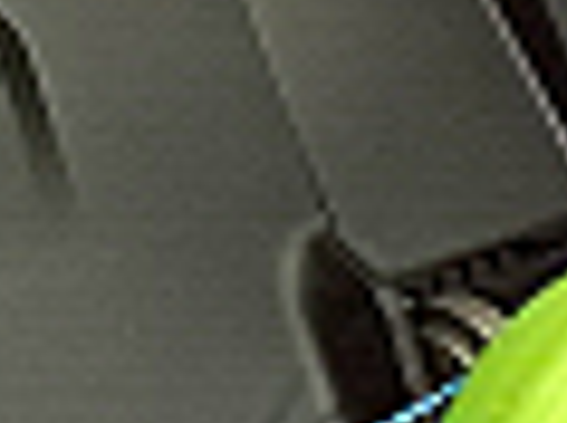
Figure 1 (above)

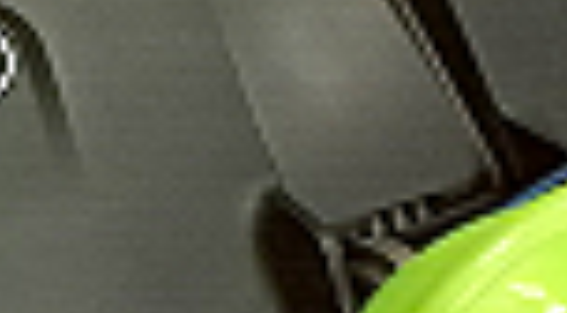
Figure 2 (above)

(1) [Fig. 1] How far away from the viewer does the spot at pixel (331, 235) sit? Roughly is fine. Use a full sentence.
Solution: The photo places the spot at pixel (331, 235) at a depth of 0.46 m.
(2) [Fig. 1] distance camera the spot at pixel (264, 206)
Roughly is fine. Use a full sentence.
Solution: Judging by eye, the spot at pixel (264, 206) is 0.45 m from the camera.
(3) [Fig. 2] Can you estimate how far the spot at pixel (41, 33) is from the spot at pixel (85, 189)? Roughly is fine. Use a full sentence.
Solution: The spot at pixel (85, 189) and the spot at pixel (41, 33) are 0.11 m apart.
